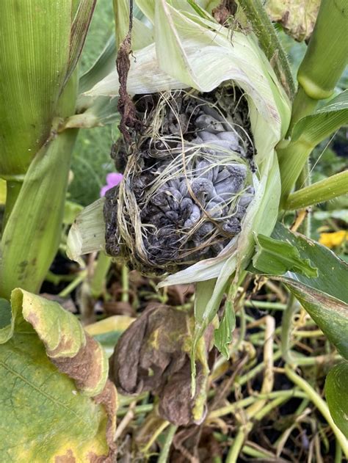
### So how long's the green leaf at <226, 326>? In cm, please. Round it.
Around 5 cm, longest side.

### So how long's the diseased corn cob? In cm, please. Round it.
Around 15 cm, longest side.

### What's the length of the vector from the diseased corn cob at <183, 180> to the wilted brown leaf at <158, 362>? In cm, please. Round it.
Around 22 cm.

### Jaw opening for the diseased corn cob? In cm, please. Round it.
That'd be about 10 cm.

